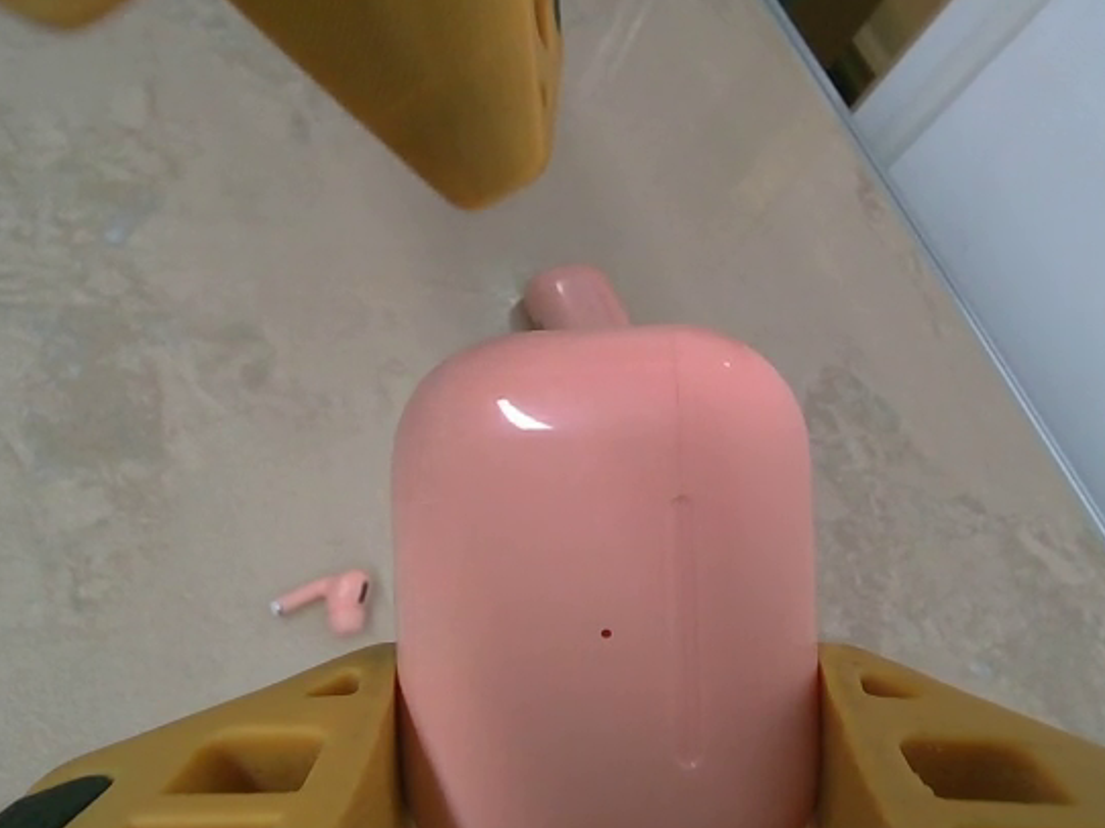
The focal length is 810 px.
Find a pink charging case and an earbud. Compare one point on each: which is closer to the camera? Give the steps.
Pink charging case: pixel (606, 608), depth ≈ 7.7 cm
Earbud: pixel (343, 590), depth ≈ 27.9 cm
Compare the depths: 7.7 < 27.9
Closer: pink charging case
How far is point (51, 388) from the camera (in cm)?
28.1
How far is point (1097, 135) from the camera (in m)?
0.561
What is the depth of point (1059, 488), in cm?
50.5
